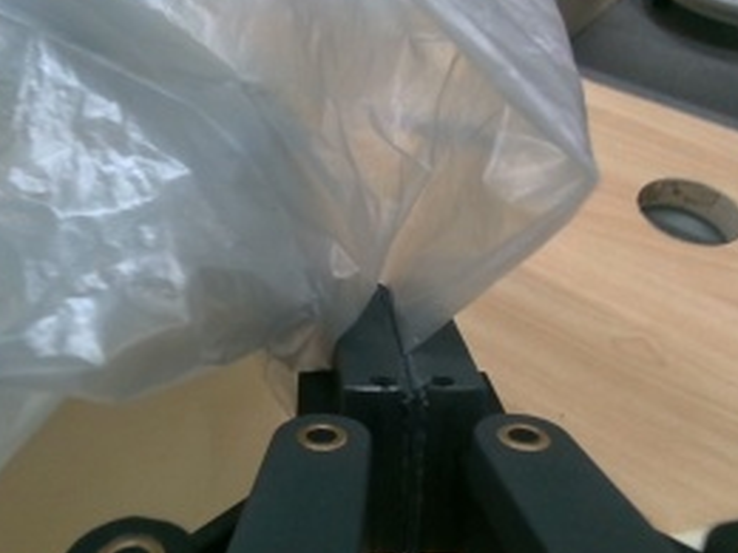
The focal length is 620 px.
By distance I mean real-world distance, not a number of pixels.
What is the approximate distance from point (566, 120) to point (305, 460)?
0.263 ft

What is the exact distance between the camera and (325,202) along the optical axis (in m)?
0.101

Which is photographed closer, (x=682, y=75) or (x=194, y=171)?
(x=194, y=171)

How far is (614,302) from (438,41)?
187mm

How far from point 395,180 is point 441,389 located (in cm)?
4.3

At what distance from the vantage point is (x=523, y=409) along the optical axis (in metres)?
0.230

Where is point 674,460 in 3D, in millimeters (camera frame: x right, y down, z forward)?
(106, 64, 218)

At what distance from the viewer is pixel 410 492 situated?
7.8 cm

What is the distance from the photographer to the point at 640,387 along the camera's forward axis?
0.239m

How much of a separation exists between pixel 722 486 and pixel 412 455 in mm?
182

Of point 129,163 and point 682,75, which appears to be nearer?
point 129,163

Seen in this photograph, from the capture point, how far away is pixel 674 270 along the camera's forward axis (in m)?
0.282

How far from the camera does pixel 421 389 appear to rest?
0.080m

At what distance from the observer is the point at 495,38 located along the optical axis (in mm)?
120

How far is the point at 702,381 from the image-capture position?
241 mm

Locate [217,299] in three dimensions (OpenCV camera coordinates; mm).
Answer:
(-23, 3, 91)

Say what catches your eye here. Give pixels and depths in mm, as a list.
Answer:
- bag (83,199): 91 mm
